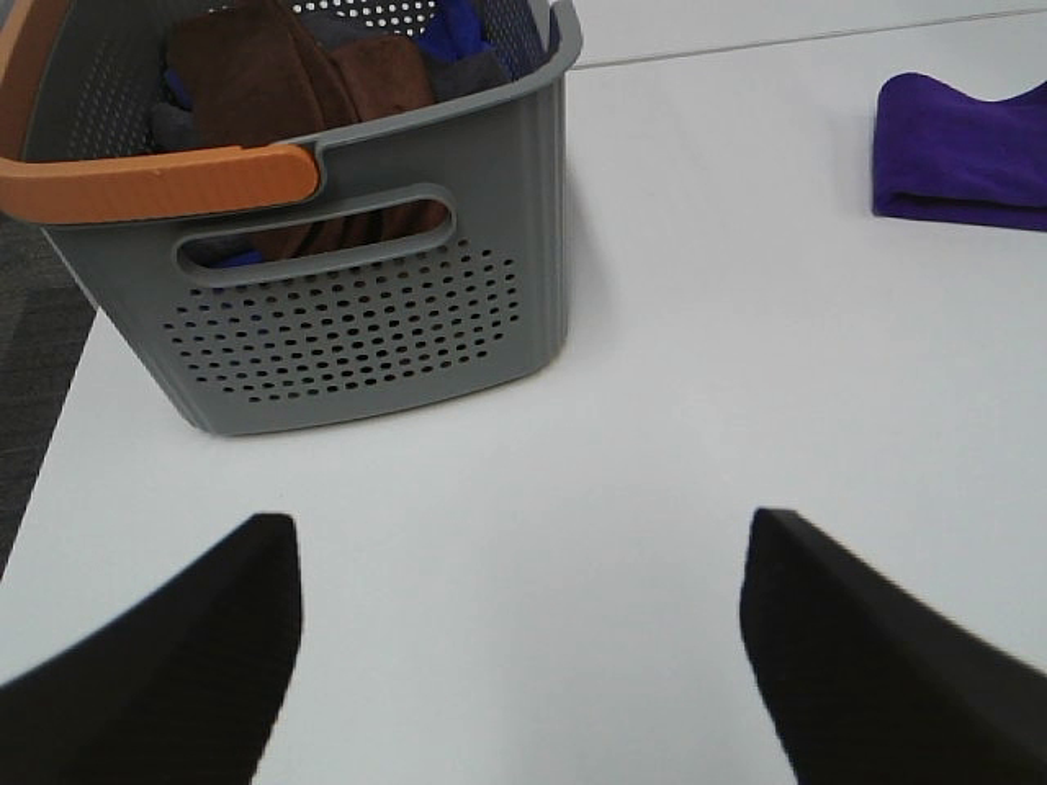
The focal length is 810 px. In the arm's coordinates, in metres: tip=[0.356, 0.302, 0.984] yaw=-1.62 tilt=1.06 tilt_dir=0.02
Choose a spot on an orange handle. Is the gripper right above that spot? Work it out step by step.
Orange handle: pixel (156, 182)
Going straight down, the gripper lands: below the image
Gap right in the image: about -0.152 m
Gap up in the image: about 0.208 m
Image right, in the arm's axes = (cos(yaw), sin(yaw)) = (cos(-1.62), sin(-1.62)) = (-0.049, -0.999)
Image up, in the arm's axes = (-sin(yaw), cos(yaw)) = (0.999, -0.049)
Move = gap right * image right + gap up * image up = -0.152 * (-0.049, -0.999) + 0.208 * (0.999, -0.049) = (0.215, 0.142) m
Target = tip + move = (0.356, 0.302) + (0.215, 0.142) = (0.571, 0.444) m
Length of the move = sqrt(0.215^2 + 0.142^2) = 0.258 m
Lined up (within 0.02 m)? 0.258 >= 0.02, so no
